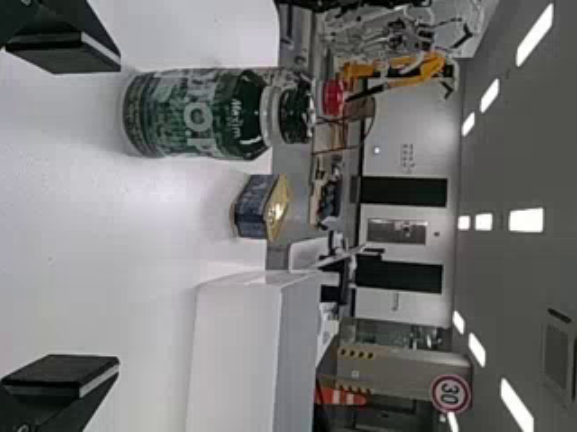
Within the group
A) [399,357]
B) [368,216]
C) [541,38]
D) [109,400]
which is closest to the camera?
[109,400]

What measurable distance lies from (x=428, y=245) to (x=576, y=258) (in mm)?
4255

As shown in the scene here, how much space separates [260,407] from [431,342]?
27.596 ft

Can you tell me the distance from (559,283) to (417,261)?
13.497 feet

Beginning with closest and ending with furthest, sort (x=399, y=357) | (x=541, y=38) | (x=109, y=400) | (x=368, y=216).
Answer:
(x=109, y=400)
(x=541, y=38)
(x=399, y=357)
(x=368, y=216)

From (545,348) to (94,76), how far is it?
188.51 inches

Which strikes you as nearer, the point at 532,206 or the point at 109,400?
the point at 109,400

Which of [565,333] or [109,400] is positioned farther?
[565,333]

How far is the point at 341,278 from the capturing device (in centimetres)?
160.5

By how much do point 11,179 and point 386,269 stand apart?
321.59 inches

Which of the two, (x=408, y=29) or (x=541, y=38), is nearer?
(x=408, y=29)

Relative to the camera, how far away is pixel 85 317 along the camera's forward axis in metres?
0.254

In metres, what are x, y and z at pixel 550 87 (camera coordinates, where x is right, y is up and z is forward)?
(2.895, 1.426, 4.114)

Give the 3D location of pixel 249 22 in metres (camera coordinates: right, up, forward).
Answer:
(-0.049, 0.248, 0.499)

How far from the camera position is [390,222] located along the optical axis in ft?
25.701

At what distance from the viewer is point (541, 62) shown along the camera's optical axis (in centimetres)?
435.1

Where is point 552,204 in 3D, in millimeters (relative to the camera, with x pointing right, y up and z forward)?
(2770, 123, 3919)

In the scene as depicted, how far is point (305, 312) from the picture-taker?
0.629 meters

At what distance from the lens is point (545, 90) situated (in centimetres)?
423.6

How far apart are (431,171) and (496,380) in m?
3.840

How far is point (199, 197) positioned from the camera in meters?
0.395

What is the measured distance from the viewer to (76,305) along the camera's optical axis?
0.805 feet

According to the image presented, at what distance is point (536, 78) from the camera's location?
449.6 centimetres
